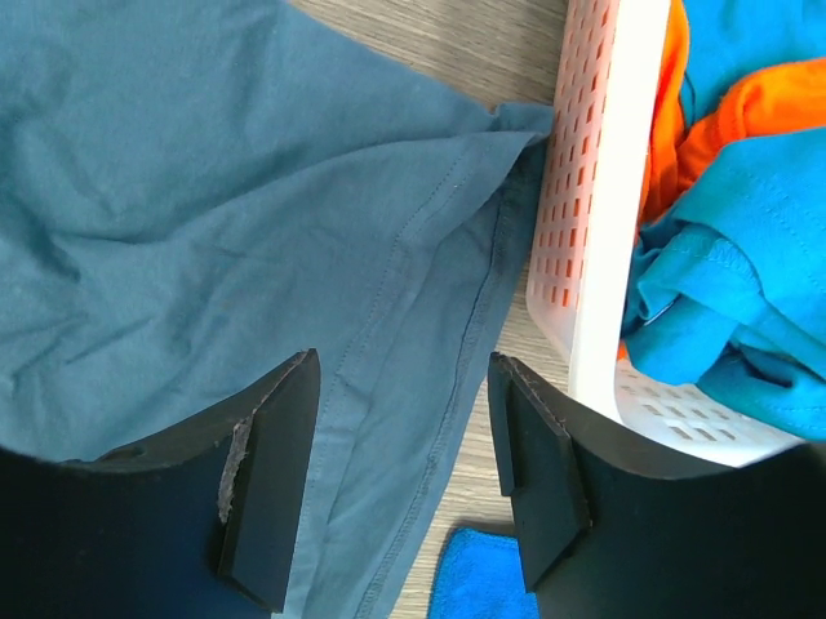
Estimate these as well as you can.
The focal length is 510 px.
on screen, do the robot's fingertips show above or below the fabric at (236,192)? below
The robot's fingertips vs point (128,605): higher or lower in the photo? higher
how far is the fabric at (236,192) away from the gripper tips about 10.5 centimetres
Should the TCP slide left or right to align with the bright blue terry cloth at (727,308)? right
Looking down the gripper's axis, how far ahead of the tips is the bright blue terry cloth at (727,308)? about 1.9 centimetres
